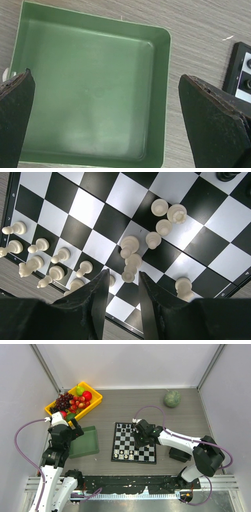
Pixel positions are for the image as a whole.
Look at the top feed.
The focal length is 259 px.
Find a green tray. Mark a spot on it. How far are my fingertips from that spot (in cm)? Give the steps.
Where the fingertips would meet: pixel (107, 81), depth ~ 14.9 cm
Green tray: pixel (162, 87), depth ~ 34.3 cm
Ahead = object depth - fingertip depth = 34.3 - 14.9 = 19.4 cm
Right of the fingertips ~ 6.8 cm
Down from the fingertips ~ 3.3 cm
Total distance = sqrt(ahead**2 + right**2 + down**2) = sqrt(19.4**2 + 6.8**2 + 3.3**2) = 20.8 cm
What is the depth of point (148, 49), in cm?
39.6
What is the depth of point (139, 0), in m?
0.415
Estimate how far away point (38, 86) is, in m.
0.351
